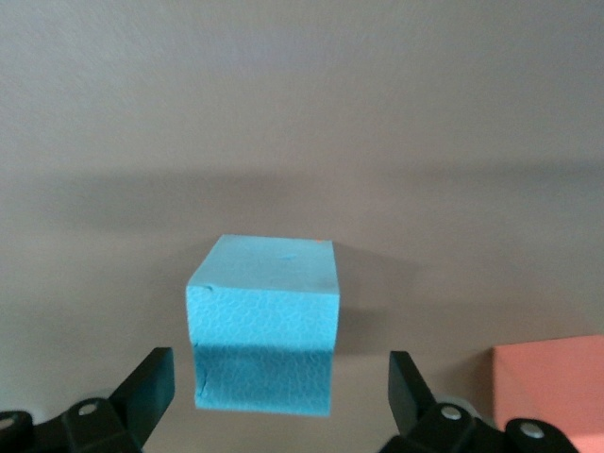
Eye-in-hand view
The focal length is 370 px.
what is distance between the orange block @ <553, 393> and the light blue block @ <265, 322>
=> About 14.6 centimeters.
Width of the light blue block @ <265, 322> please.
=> About 5.8 centimeters.
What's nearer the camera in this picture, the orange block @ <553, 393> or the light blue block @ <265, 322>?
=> The light blue block.
